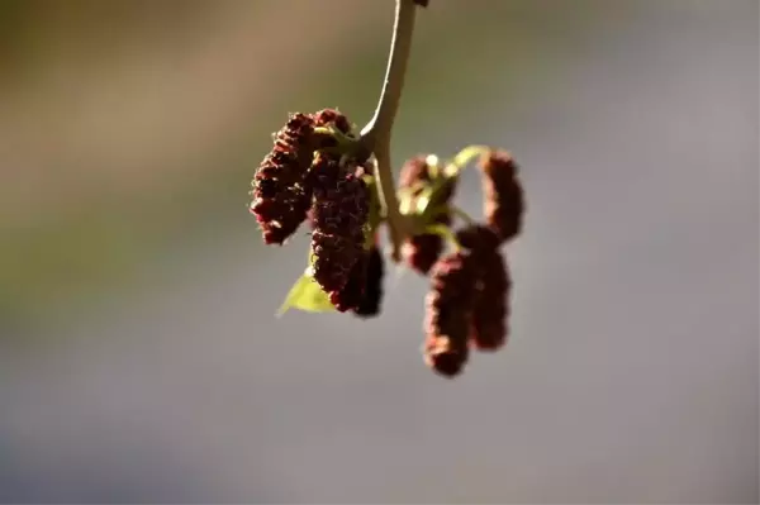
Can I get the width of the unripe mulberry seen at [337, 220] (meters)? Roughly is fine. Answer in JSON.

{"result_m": 0.01}

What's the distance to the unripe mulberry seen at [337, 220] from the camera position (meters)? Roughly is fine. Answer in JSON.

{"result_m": 0.25}

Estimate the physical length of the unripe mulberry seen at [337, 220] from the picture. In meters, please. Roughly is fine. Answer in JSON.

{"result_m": 0.02}

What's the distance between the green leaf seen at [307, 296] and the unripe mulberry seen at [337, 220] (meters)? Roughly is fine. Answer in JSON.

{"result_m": 0.06}

